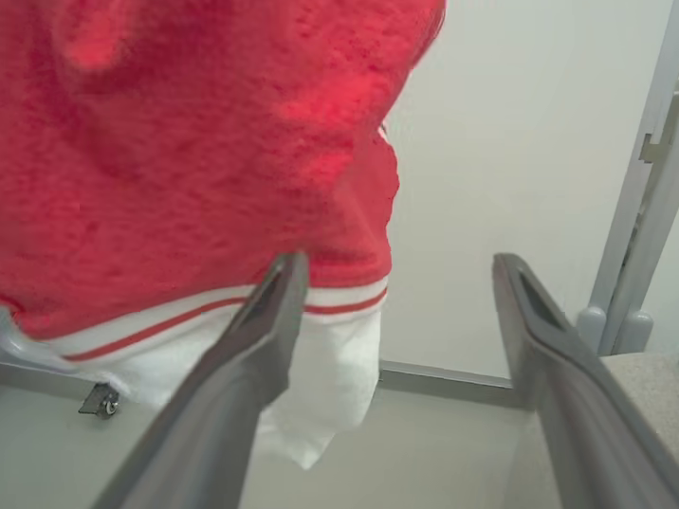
[request] Which one's nearer, the surface at [572, 170] or the surface at [54, 150]?
1) the surface at [572, 170] 2) the surface at [54, 150]
[reply] 2) the surface at [54, 150]
[request] Along the viewing direction, how far away is the surface at [513, 134]?
1) 331 mm 2) 182 mm 3) 602 mm
[reply] 3) 602 mm
[request] Roughly how far is the surface at [20, 228] from the surface at [513, 134] in the actual scene?
1) 588 mm 2) 369 mm
[reply] 1) 588 mm
[request] Seen from the camera, which is farther off, the surface at [614, 323] or the surface at [20, 228]?
1) the surface at [614, 323] 2) the surface at [20, 228]
[reply] 1) the surface at [614, 323]
[request] Tell me the distance between the camera and the surface at [502, 22].
1) 3825 mm 2) 1045 mm 3) 546 mm 4) 1999 mm
[reply] 3) 546 mm
[request] distance camera the surface at [485, 145]
1) 396 mm 2) 1500 mm 3) 962 mm 4) 617 mm
[reply] 4) 617 mm
[request] Tell me how far it is between the surface at [572, 170] and the surface at [485, 145].
1) 218 mm 2) 71 mm 3) 125 mm 4) 381 mm
[reply] 3) 125 mm
